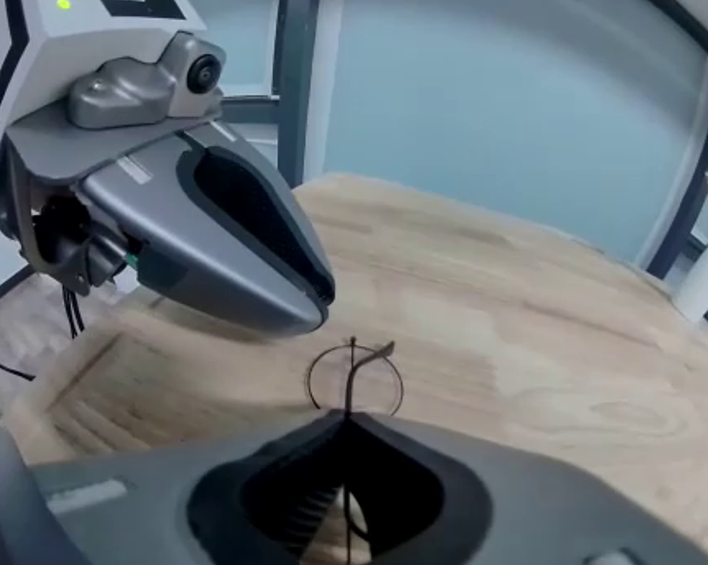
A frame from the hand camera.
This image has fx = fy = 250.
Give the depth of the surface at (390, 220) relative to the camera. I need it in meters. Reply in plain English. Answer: Close to 0.408 metres.
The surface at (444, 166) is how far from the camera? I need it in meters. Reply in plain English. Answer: About 0.816 metres.
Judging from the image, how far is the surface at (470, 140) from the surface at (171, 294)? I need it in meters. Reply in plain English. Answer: Just about 0.946 metres.
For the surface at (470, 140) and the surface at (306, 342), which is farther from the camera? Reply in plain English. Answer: The more distant is the surface at (470, 140).
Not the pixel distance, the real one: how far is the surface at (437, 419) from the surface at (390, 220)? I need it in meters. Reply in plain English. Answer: I'd say 0.328 metres.
